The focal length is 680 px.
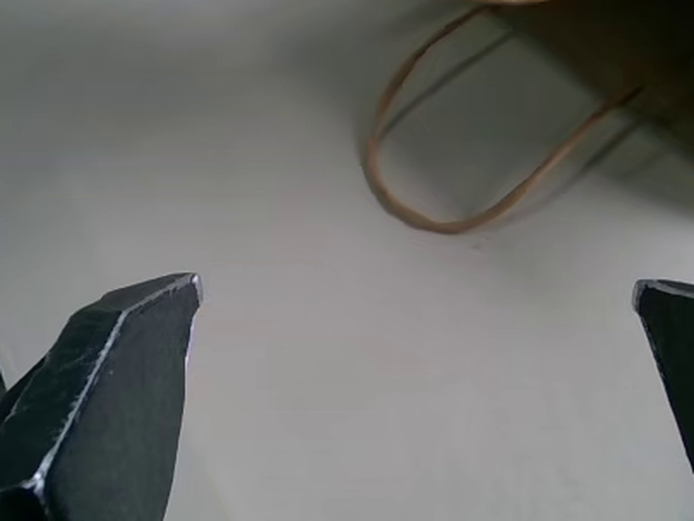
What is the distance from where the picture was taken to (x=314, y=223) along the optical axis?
0.856ft

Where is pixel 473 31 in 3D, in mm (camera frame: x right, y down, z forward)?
(56, -101, 292)

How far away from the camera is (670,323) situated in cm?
9.4

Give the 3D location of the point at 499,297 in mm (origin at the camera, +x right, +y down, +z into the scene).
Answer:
(52, 12, 231)

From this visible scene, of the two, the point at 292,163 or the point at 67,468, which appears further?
the point at 292,163

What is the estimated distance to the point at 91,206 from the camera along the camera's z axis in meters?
0.28

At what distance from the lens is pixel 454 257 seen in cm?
24.2

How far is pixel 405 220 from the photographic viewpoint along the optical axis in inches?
9.98

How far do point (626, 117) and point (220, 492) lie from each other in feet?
0.65

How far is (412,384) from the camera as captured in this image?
222mm

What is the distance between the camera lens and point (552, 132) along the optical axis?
26.0 cm

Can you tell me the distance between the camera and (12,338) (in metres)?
0.27

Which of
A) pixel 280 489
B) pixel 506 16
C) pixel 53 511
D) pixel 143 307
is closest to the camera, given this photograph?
pixel 53 511

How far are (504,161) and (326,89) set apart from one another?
86 mm

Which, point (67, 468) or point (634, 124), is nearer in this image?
point (67, 468)

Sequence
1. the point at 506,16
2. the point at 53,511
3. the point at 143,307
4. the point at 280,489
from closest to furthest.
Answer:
the point at 53,511 → the point at 143,307 → the point at 280,489 → the point at 506,16

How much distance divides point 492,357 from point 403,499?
0.173ft

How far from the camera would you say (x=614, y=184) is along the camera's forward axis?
0.799 ft

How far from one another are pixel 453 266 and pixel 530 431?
0.06 meters

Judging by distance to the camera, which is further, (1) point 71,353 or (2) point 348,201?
(2) point 348,201

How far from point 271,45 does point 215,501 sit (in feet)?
0.66

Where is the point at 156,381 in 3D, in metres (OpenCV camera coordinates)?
(-0.023, 0.015, 0.084)

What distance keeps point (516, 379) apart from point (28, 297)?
18.9 centimetres
